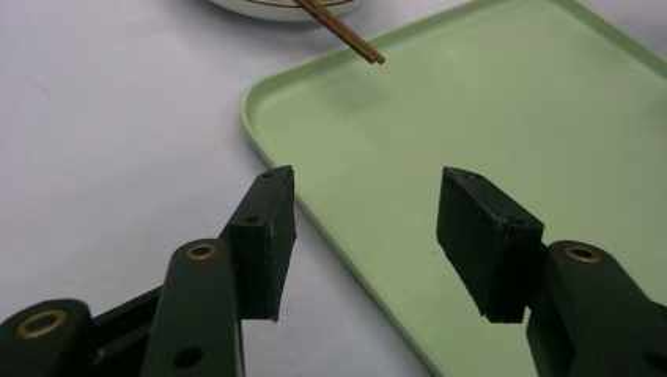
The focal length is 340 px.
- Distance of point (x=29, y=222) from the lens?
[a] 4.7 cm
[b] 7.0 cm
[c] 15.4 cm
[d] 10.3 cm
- [c] 15.4 cm
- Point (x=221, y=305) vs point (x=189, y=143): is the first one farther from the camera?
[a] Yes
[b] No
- [b] No
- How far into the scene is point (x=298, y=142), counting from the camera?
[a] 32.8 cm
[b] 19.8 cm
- [b] 19.8 cm
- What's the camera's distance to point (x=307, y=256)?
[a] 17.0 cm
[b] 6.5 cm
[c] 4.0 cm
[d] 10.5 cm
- [a] 17.0 cm
